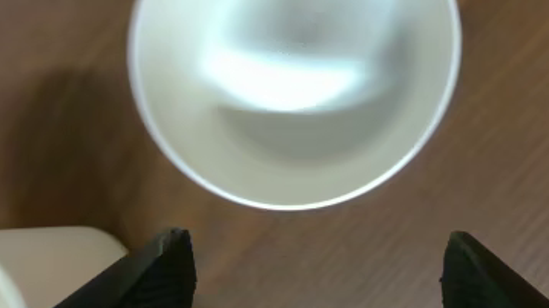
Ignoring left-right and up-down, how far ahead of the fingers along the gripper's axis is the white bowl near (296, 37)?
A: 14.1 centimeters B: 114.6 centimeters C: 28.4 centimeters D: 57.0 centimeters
A
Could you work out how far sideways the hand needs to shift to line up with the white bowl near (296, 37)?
Left by 0.7 centimeters
